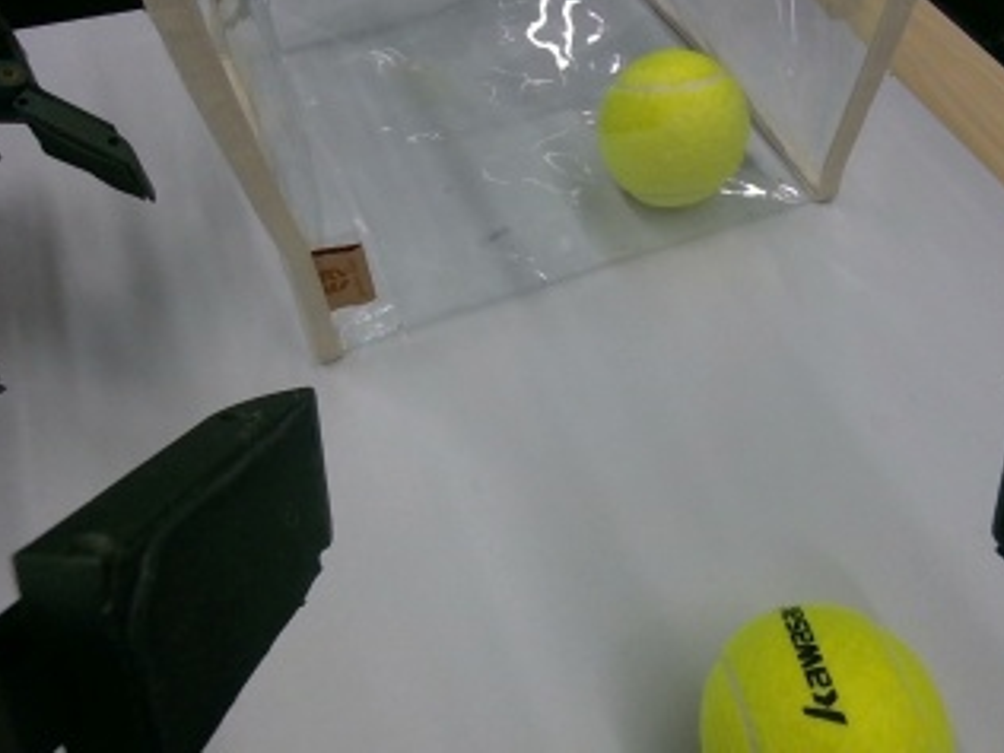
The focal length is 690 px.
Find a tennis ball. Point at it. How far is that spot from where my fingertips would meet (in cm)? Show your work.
Where the fingertips would meet: pixel (657, 410), depth ≈ 11.2 cm
Tennis ball: pixel (821, 687), depth ≈ 17.0 cm
Ahead = object depth - fingertip depth = 17.0 - 11.2 = 5.8 cm
Right of the fingertips ≈ 4.5 cm
Down from the fingertips ≈ 7.2 cm
Distance = sqrt(ahead^2 + right^2 + down^2) = sqrt(5.8^2 + 4.5^2 + 7.2^2) = 10.3 cm
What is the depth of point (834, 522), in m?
0.257
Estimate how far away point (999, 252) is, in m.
0.327
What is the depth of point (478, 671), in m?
0.226
